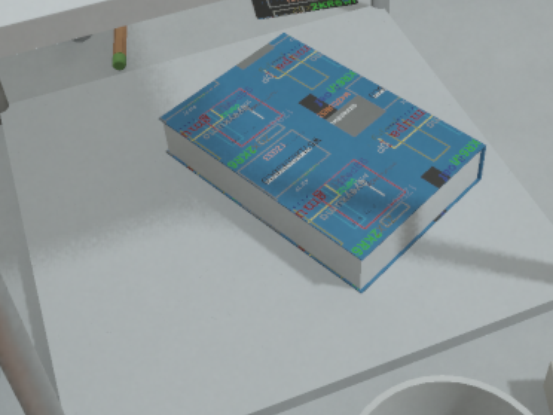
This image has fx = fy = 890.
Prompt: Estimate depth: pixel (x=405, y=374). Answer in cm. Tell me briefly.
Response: The camera is 50 cm from pixel (x=405, y=374).

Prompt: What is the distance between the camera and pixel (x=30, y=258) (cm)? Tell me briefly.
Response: The depth is 56 cm.

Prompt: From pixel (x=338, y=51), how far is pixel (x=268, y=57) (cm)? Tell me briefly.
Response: The distance is about 7 cm.

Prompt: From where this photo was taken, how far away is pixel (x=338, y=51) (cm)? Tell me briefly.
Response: 67 cm or so.

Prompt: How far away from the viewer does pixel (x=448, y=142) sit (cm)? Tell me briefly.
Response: The camera is 55 cm from pixel (x=448, y=142).

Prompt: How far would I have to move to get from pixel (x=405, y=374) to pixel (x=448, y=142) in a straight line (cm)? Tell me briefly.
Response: approx 15 cm

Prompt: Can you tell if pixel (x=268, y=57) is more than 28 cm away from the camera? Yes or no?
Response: yes

